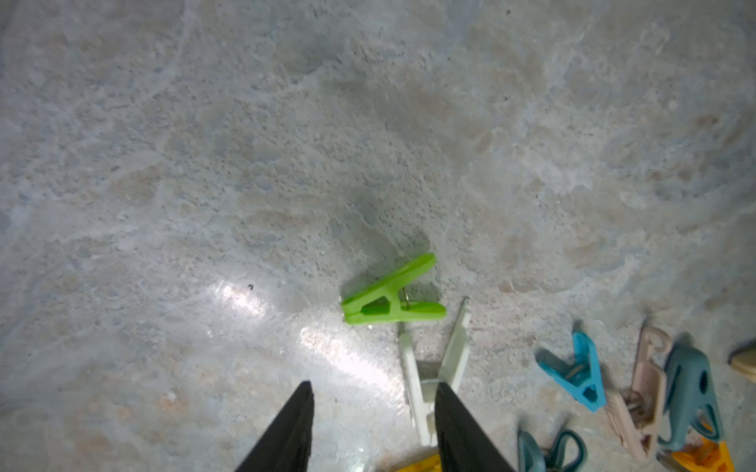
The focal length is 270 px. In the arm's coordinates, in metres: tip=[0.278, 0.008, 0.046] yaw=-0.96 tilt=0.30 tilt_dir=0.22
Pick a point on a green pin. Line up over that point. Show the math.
Green pin: at (388, 294)
Spot straight below the gripper: (364, 331)
Gap right in the image: about 0.010 m
Gap up in the image: about 0.022 m
Image right, in the arm's axes = (cos(yaw), sin(yaw)) = (cos(-0.96), sin(-0.96)) = (0.574, -0.819)
Image up, in the arm's axes = (-sin(yaw), cos(yaw)) = (0.819, 0.574)
Move = gap right * image right + gap up * image up = 0.010 * (0.574, -0.819) + 0.022 * (0.819, 0.574) = (0.024, 0.004) m
Goal = tip + move = (0.278, 0.008) + (0.024, 0.004) = (0.302, 0.012) m
Length of the move = sqrt(0.024^2 + 0.004^2) = 0.024 m
Lined up already (within 0.02 m)? 0.024 >= 0.02, so no
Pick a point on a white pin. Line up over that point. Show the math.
White pin: at (455, 355)
Spot straight below the gripper: (364, 331)
Gap right in the image: about 0.045 m
Gap up in the image: about -0.011 m
Image right, in the arm's axes = (cos(yaw), sin(yaw)) = (cos(-0.96), sin(-0.96)) = (0.574, -0.819)
Image up, in the arm's axes = (-sin(yaw), cos(yaw)) = (0.819, 0.574)
Move = gap right * image right + gap up * image up = 0.045 * (0.574, -0.819) + (-0.011) * (0.819, 0.574) = (0.017, -0.043) m
Goal = tip + move = (0.278, 0.008) + (0.017, -0.043) = (0.295, -0.035) m
Length of the move = sqrt(0.017^2 + (-0.043)^2) = 0.046 m
Lined up already (within 0.02 m)? 0.046 >= 0.02, so no
